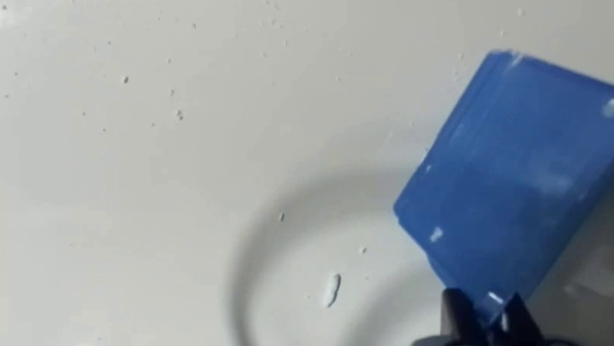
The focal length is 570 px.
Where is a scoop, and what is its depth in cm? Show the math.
Location: (513, 173)
Endpoints: (452, 110), (591, 212)
Span in the image = √((591 - 452)² + (212 - 110)²) = 172 px
Actual span ≈ 5.1 cm
Distance = focal length · actual span / span in the image = 570 · 5.1 / 172 = 16.9 cm
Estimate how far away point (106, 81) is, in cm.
18.3
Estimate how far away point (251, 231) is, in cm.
20.3
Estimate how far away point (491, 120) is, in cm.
16.6
